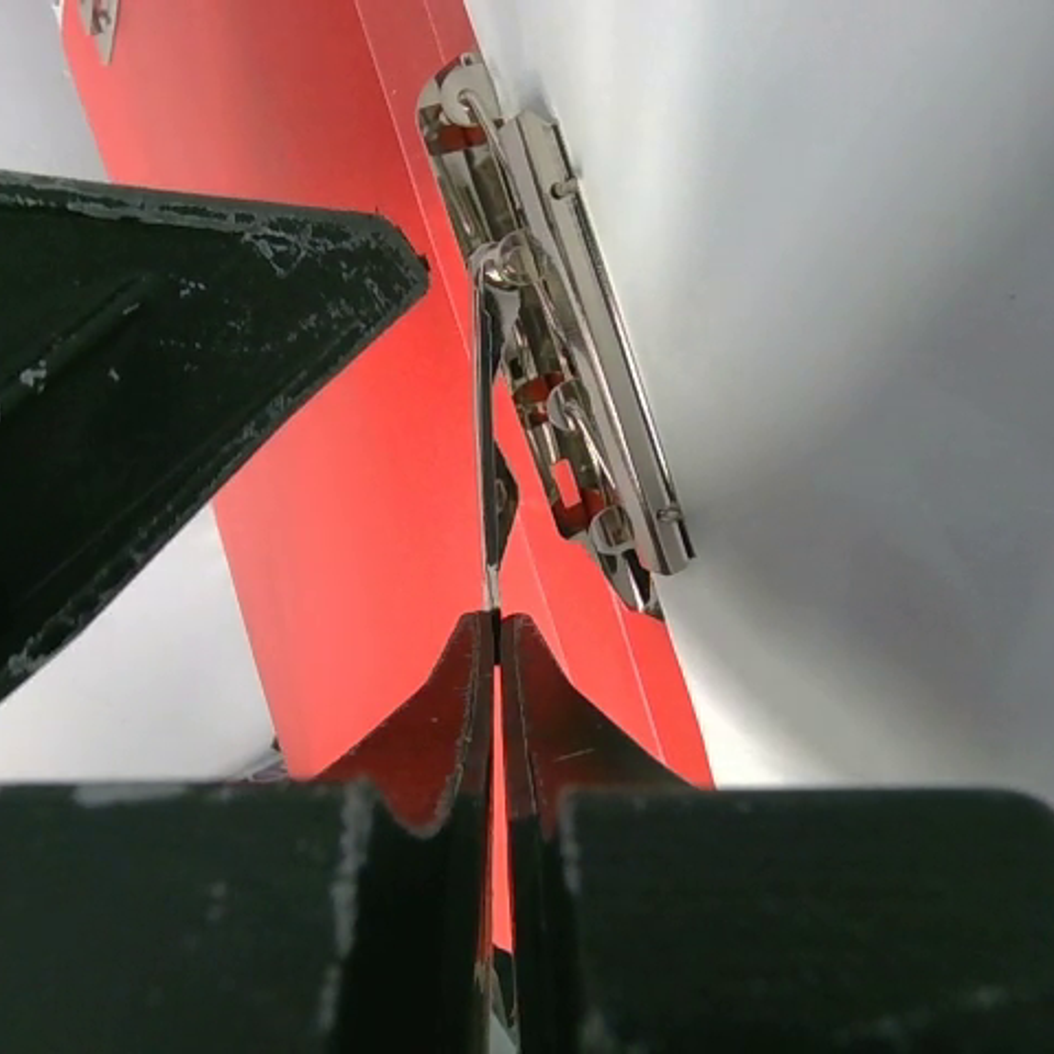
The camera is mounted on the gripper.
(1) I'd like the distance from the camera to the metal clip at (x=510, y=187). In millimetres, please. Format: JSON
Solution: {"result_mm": 128}
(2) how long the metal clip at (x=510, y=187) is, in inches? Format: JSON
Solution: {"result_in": 3.6}
